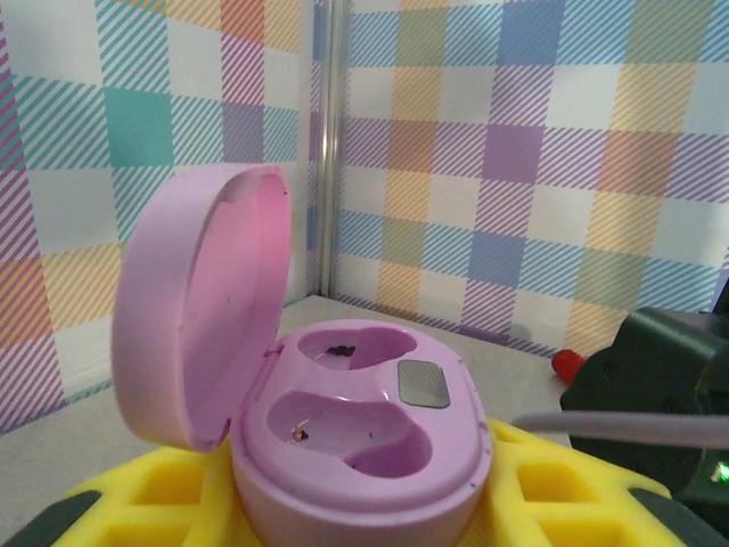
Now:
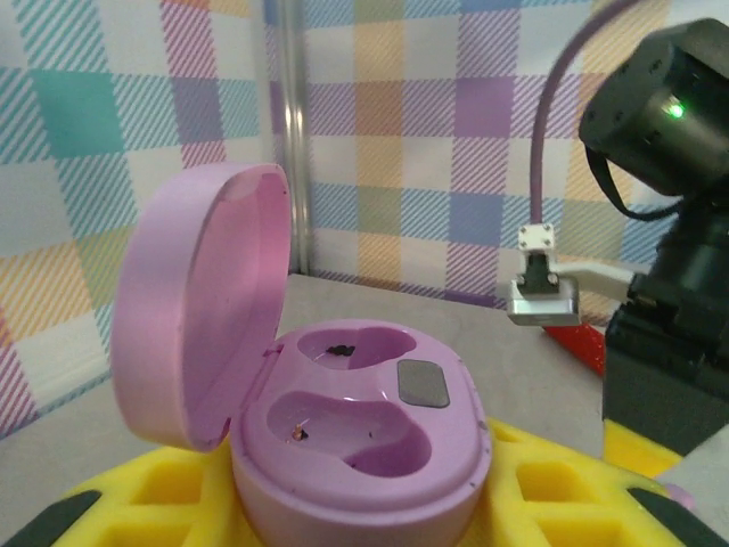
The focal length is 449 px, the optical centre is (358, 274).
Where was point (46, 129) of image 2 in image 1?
[108, 140]
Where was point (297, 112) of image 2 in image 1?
[334, 142]
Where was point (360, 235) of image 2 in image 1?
[382, 264]
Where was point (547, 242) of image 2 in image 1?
moved
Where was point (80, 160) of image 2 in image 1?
[134, 169]
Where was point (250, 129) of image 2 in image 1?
[288, 154]
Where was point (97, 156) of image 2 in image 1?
[149, 168]
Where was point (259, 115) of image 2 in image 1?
[298, 142]
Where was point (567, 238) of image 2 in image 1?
[585, 286]
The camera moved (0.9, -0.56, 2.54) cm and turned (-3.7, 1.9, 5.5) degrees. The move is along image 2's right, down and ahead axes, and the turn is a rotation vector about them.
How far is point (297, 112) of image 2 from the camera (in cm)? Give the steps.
Same point in image 1: (334, 142)
Lens distortion: small
Without the rotation = (334, 142) rotated by (3.7, -1.9, -5.5) degrees = (304, 113)
Shift in x = 304 - 297 = 7 px, too small to triangulate
Estimated depth: about 80.6 cm
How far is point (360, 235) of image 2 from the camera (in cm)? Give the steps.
Same point in image 1: (382, 264)
Lens distortion: small
Without the rotation = (382, 264) rotated by (3.7, -1.9, -5.5) degrees = (365, 233)
Shift in x = 365 - 360 = 5 px, too small to triangulate
Estimated depth: about 85.7 cm
